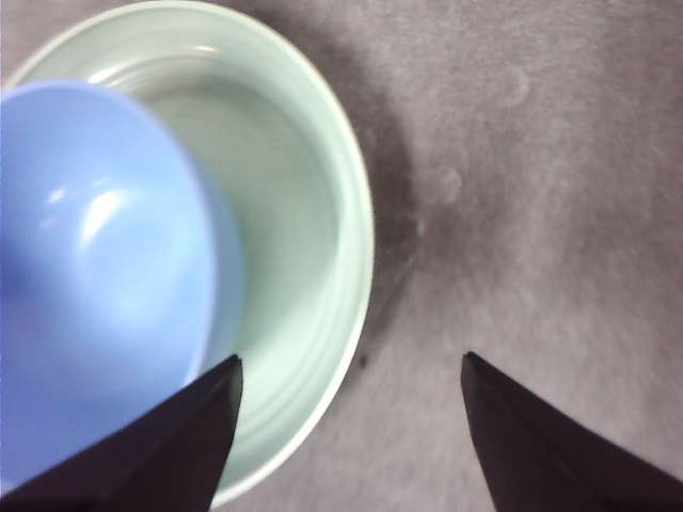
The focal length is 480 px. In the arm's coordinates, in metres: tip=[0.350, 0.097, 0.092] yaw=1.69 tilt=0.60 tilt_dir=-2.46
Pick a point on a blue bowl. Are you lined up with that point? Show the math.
Blue bowl: pixel (124, 272)
Going straight down, the gripper lands at: (409, 353)
Gap right in the image ≈ -0.126 m
Gap up in the image ≈ 0.032 m
Image right, in the arm's axes = (cos(yaw), sin(yaw)) = (cos(1.69), sin(1.69)) = (-0.119, 0.993)
Image up, in the arm's axes = (-sin(yaw), cos(yaw)) = (-0.993, -0.119)
Move = gap right * image right + gap up * image up = -0.126 * (-0.119, 0.993) + 0.032 * (-0.993, -0.119) = (-0.017, -0.129) m
New position = tip + move = (0.350, 0.097) + (-0.017, -0.129) = (0.333, -0.032) m
Length of the move = sqrt((-0.017)^2 + (-0.129)^2) = 0.130 m
Lined up (within 0.02 m)? 0.130 >= 0.02, so no
